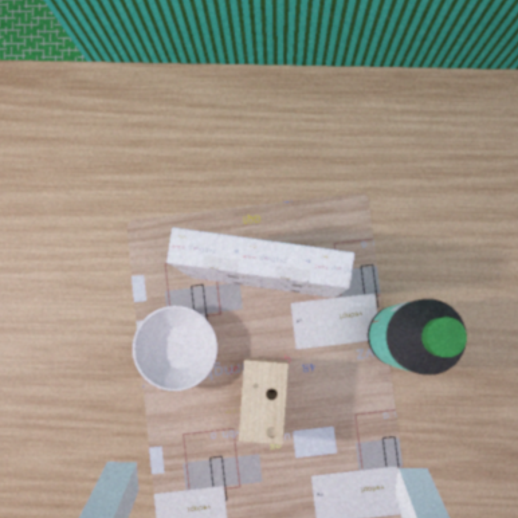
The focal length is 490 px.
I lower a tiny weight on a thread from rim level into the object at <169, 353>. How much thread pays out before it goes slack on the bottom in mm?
29

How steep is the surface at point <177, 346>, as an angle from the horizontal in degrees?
0

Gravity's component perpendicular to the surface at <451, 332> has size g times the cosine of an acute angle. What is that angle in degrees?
0

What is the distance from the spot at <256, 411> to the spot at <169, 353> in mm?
122

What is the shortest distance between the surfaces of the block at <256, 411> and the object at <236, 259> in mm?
73

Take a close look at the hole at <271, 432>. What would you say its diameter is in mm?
11

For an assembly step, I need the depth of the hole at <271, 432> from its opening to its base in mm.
5

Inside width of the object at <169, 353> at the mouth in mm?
81

